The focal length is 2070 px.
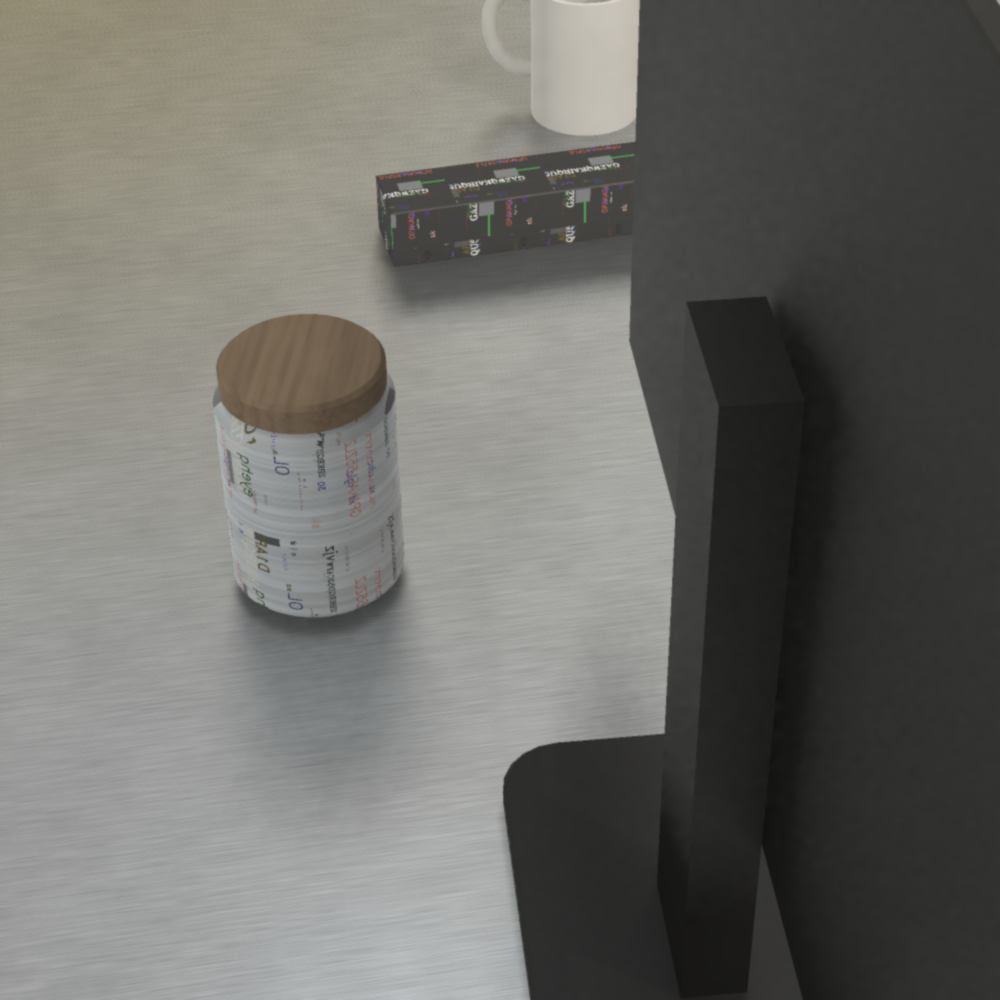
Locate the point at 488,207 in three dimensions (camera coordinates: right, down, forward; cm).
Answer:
(-0.6, -16.4, 116.2)

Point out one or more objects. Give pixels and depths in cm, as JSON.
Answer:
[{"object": "jar", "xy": [310, 464], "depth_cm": 88.0}]

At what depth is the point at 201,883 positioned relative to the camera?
820mm

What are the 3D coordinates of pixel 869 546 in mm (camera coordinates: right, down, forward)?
(96, 12, 537)

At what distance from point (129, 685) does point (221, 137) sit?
0.492 metres

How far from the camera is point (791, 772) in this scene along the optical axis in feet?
2.164

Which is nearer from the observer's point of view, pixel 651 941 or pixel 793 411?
pixel 793 411

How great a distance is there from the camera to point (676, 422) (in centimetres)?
84.0

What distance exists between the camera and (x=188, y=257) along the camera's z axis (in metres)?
1.184

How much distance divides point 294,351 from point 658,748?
232 millimetres

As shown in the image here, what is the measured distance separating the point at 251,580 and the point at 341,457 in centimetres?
8.8

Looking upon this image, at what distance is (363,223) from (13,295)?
0.674ft

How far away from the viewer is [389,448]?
90.6cm

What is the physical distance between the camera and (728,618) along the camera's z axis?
644 millimetres

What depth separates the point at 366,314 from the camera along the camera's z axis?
3.725ft

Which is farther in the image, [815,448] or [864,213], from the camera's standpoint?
[815,448]

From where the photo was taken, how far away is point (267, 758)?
0.873 meters

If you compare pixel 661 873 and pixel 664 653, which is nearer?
pixel 661 873
